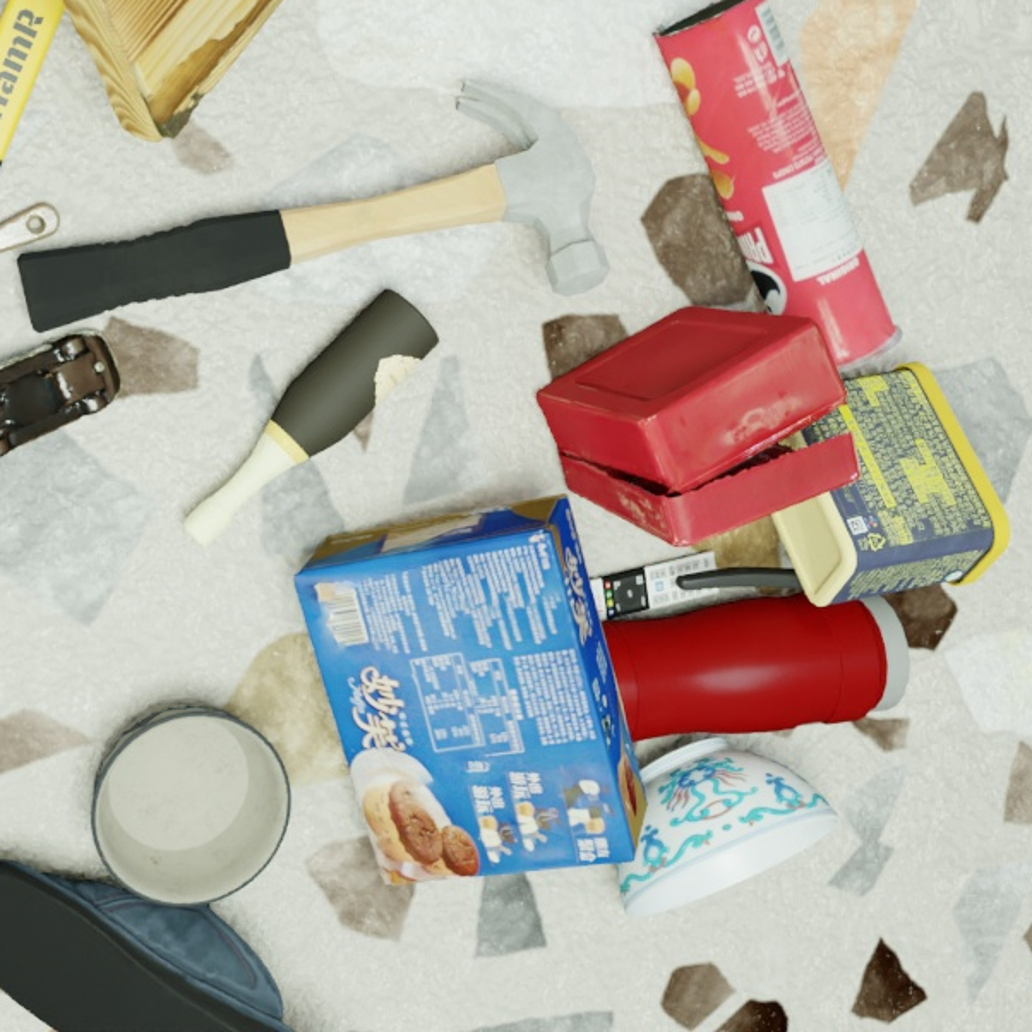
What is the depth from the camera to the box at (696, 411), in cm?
91.8
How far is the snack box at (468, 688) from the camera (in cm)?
91.7
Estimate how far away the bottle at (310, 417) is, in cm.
91.6
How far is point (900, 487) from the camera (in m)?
0.93
